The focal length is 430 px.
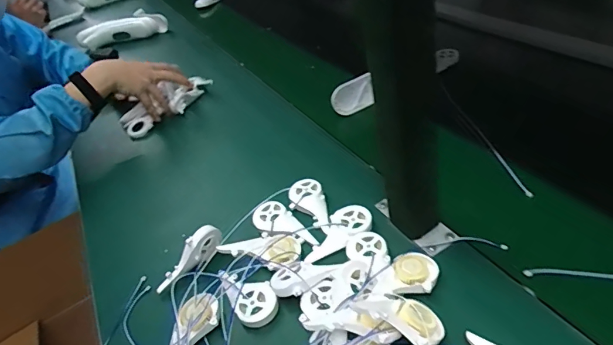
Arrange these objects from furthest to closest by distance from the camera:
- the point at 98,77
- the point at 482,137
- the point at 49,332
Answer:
the point at 49,332 → the point at 98,77 → the point at 482,137

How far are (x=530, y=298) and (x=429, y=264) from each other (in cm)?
9.9

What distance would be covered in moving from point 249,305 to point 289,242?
91 mm

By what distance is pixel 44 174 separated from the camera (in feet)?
3.011

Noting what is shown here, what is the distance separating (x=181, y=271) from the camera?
500mm

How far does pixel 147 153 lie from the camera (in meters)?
0.751

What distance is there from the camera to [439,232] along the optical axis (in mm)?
484

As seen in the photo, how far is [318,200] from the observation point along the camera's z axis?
1.825 ft

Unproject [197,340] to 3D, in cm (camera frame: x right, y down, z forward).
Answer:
(-11.1, 17.1, 43.9)

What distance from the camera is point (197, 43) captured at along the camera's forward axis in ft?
3.801

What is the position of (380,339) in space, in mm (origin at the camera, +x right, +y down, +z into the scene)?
(65, 145, 379)

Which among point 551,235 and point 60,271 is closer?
point 551,235

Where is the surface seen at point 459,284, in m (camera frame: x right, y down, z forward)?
(0.155, 0.114, 0.441)

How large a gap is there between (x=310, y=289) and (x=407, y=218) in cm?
13.0

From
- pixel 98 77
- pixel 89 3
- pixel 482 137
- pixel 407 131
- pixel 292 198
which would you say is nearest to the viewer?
pixel 407 131

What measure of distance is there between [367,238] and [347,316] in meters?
0.103

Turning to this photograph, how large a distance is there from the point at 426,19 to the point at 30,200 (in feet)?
3.020

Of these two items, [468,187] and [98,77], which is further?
[98,77]

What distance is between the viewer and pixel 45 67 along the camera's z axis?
3.182 ft

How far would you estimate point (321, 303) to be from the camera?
43.3 centimetres

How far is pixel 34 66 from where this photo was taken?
985 mm

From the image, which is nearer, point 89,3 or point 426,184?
point 426,184

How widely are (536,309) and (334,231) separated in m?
0.215
